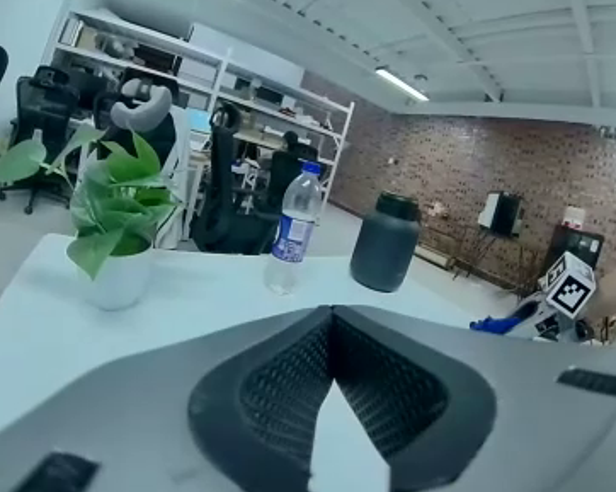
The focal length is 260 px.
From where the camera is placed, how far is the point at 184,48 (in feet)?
7.38

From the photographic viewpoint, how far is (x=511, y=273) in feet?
10.01

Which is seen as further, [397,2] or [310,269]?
[397,2]

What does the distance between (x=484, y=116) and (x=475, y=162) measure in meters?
0.81

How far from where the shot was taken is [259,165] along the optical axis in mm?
2851

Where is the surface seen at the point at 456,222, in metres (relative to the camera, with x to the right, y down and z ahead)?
(2.278, -0.278, 3.597)

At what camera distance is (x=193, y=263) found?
461 millimetres

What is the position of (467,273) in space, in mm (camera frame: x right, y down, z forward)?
(2189, 471, 3294)

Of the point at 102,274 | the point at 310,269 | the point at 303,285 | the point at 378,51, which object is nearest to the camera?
the point at 102,274

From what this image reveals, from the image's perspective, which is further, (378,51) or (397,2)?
(378,51)

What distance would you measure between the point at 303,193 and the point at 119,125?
115.0 centimetres

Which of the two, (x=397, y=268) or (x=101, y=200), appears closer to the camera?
(x=101, y=200)

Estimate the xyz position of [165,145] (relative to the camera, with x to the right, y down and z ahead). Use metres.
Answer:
(-0.760, -0.491, 1.187)

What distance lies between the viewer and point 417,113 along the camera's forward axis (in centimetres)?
399.0

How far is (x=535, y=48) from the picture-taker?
1.67 m

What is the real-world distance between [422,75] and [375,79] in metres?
0.95

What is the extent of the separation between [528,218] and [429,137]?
2.16 metres

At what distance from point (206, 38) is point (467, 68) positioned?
193.34 inches

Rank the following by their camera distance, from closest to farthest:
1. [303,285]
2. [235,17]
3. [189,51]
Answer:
[303,285]
[189,51]
[235,17]

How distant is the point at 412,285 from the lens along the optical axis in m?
0.67

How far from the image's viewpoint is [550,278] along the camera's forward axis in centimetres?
36.2

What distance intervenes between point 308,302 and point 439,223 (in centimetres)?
387.2

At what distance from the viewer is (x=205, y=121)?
2.37 m
